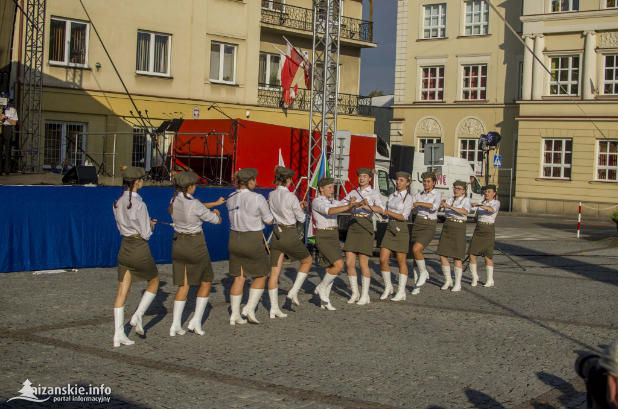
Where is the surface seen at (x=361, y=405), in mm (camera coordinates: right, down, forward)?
(413, 1568, 4977)

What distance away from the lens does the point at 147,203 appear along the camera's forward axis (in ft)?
40.9

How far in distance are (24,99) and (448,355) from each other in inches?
719

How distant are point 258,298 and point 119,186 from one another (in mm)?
5789

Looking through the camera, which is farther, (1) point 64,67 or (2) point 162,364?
(1) point 64,67

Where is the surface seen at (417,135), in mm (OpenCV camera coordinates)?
(6654, -4221, 38906)

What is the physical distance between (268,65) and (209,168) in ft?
47.7

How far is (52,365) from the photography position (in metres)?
5.72

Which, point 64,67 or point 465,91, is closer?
point 64,67

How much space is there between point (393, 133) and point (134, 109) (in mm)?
19904

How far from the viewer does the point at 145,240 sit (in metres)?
6.77

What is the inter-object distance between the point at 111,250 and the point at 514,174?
93.7 ft

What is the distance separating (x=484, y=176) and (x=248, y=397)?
1299 inches

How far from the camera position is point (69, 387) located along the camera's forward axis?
5156 millimetres

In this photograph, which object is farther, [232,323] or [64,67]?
[64,67]

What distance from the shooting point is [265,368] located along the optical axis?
5.89m

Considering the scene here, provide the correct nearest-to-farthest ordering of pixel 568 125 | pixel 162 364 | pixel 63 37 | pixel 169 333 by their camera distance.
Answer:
1. pixel 162 364
2. pixel 169 333
3. pixel 63 37
4. pixel 568 125

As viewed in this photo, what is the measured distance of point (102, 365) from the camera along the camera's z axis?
229 inches

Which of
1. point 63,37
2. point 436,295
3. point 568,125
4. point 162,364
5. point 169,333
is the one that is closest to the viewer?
point 162,364

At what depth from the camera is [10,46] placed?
2052 cm

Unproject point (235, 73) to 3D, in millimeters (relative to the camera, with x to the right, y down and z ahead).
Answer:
(-3043, -5403, 26219)

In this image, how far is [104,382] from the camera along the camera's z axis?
5.32 meters

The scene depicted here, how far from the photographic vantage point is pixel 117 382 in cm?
532
